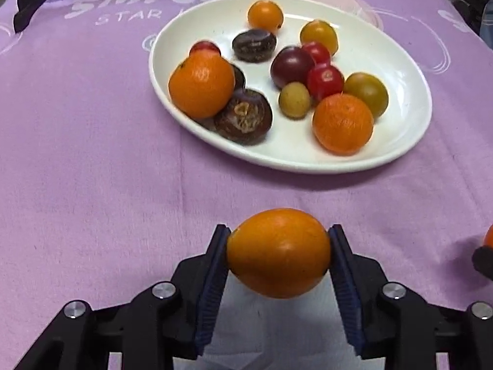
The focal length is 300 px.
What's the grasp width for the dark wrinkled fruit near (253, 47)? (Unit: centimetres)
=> 4.0
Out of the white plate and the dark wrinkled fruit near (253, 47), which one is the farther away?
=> dark wrinkled fruit
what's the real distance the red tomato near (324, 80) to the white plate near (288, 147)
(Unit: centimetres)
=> 5.7
